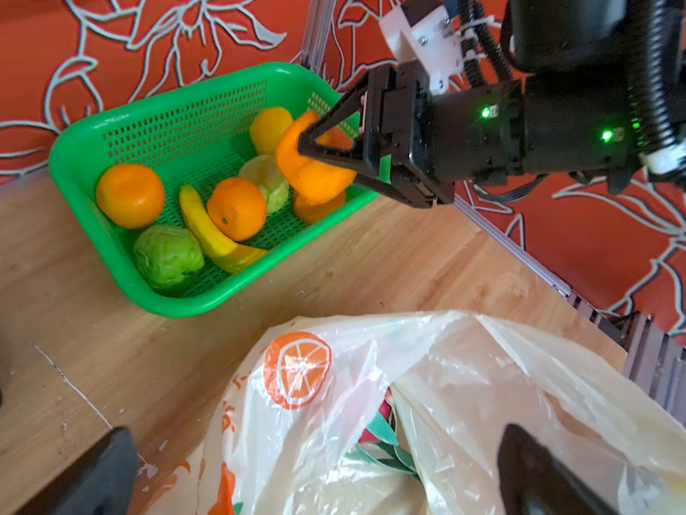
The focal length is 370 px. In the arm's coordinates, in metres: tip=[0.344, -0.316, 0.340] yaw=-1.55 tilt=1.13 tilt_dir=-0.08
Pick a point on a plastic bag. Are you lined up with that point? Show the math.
Plastic bag: pixel (279, 501)
Spot straight below the gripper: (256, 500)
Gap right in the image ≈ 0.013 m
Gap up in the image ≈ -0.001 m
Image right, in the arm's axes = (cos(yaw), sin(yaw)) = (cos(-1.55), sin(-1.55)) = (0.021, -1.000)
Image up, in the arm's axes = (-sin(yaw), cos(yaw)) = (1.000, 0.021)
Move = gap right × image right + gap up × image up = 0.013 × (0.021, -1.000) + (-0.001) × (1.000, 0.021) = (-0.001, -0.013) m
New position = tip + move = (0.344, -0.316) + (-0.001, -0.013) = (0.343, -0.329) m
Length of the move = √((-0.001)² + (-0.013)²) = 0.013 m
Lined up (within 0.02 m)? 0.013 < 0.02, so yes
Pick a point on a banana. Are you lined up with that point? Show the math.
Banana: pixel (231, 254)
Spot straight below the gripper: (256, 500)
Gap right in the image ≈ -0.040 m
Gap up in the image ≈ 0.235 m
Image right, in the arm's axes = (cos(yaw), sin(yaw)) = (cos(-1.55), sin(-1.55)) = (0.021, -1.000)
Image up, in the arm's axes = (-sin(yaw), cos(yaw)) = (1.000, 0.021)
Move = gap right × image right + gap up × image up = -0.040 × (0.021, -1.000) + 0.235 × (1.000, 0.021) = (0.234, 0.045) m
New position = tip + move = (0.344, -0.316) + (0.234, 0.045) = (0.578, -0.271) m
Length of the move = √(0.234² + 0.045²) = 0.238 m
Lined up (within 0.02 m)? 0.238 ≥ 0.02, so no
